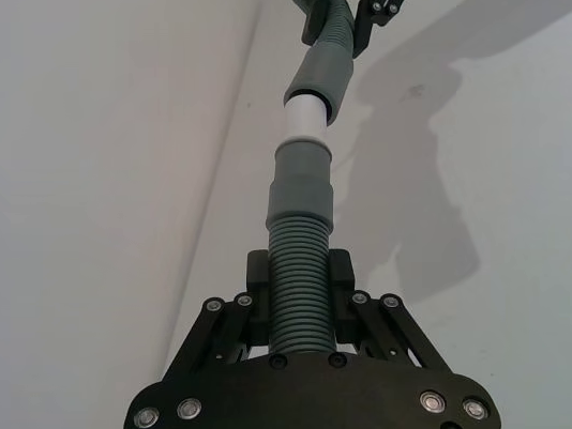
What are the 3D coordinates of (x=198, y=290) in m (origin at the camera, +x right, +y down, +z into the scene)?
(-0.085, 0.074, 0.412)

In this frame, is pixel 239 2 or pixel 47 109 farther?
pixel 239 2

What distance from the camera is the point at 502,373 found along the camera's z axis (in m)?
0.246

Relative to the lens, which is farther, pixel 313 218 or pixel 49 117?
pixel 49 117

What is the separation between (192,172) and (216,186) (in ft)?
0.208

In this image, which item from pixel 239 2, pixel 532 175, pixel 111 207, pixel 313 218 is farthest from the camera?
pixel 239 2

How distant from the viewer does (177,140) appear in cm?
53.7

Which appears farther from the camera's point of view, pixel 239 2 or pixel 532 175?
pixel 239 2

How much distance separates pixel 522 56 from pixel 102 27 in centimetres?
43.5

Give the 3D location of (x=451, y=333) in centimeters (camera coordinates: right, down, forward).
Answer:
(10.8, 7.7, 27.4)

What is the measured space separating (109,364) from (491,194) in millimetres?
369

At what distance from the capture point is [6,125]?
1.166 ft

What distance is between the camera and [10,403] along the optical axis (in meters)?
0.329

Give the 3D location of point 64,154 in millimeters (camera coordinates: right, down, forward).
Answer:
(-212, -57, 401)

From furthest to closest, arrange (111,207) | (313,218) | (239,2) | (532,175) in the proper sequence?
(239,2)
(111,207)
(532,175)
(313,218)

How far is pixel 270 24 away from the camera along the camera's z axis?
73.6 cm

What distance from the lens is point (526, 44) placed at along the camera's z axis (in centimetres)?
39.1

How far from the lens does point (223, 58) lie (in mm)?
633

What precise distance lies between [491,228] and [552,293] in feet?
0.205

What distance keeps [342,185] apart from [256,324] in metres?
0.277

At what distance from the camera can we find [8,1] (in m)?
0.371

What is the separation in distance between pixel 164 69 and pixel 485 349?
1.562ft

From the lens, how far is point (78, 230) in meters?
0.395
